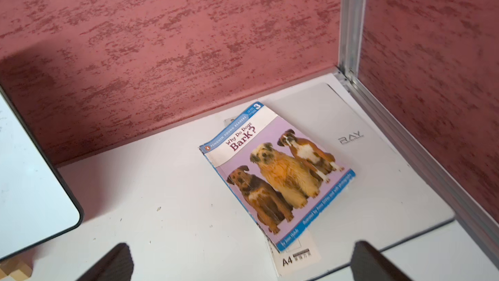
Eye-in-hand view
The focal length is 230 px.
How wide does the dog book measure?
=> Just about 5.9 in.
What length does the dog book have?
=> Roughly 8.7 in at its longest.
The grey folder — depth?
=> 13.1 in from the camera.
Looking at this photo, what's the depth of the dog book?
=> It's 14.5 in away.
